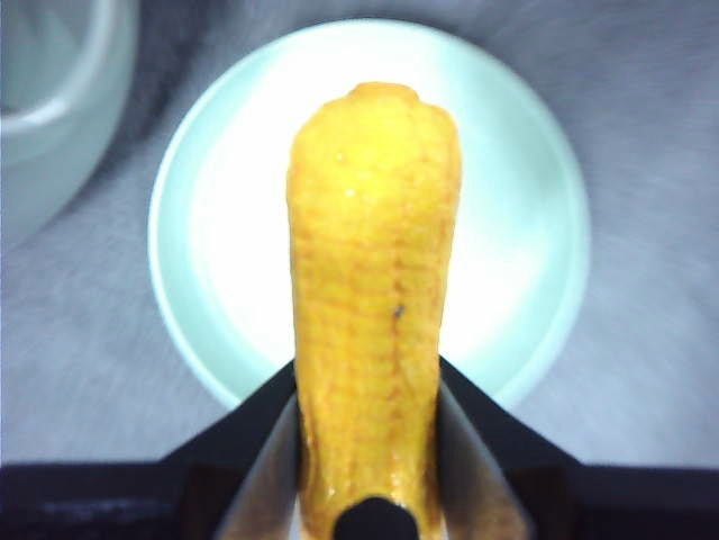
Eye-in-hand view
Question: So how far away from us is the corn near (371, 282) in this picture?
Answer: Estimated at 0.090 metres.

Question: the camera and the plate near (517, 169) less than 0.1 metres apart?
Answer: no

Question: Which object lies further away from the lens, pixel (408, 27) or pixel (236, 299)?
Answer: It would be pixel (236, 299).

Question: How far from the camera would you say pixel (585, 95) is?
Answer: About 0.249 metres.

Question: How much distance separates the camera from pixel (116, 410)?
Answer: Pixel (116, 410) sits about 0.281 metres away.

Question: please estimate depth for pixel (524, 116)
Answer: The depth is 0.226 metres.

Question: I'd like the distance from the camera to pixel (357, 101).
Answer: About 0.092 metres from the camera.

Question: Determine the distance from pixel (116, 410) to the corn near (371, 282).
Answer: The distance is about 0.248 metres.

